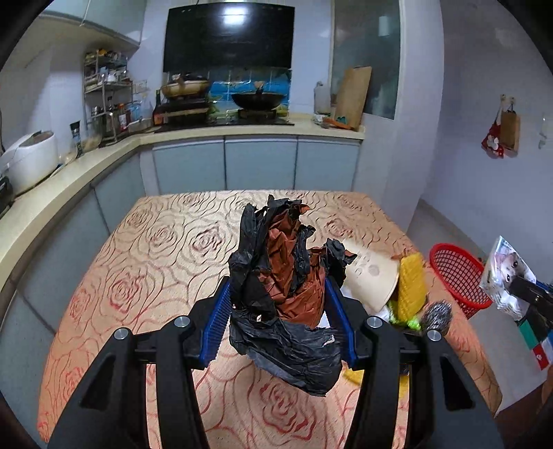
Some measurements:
Prompt: Let me know the depth of the surface at (124, 164).
[A] 1.093 m
[B] 0.444 m
[C] 0.697 m
[D] 0.283 m
Response: C

Prompt: Is the surface at (308, 358) nearer to the point the photo was taken from than the surface at (243, 180)?
[A] No
[B] Yes
Response: B

Prompt: Estimate how far from the lens the surface at (286, 156) is.
[A] 1.952 m
[B] 1.043 m
[C] 3.654 m
[D] 0.557 m
Response: B

Prompt: I'd like the distance from the camera to the surface at (410, 169).
[A] 1.806 m
[B] 0.917 m
[C] 0.236 m
[D] 0.466 m
Response: B

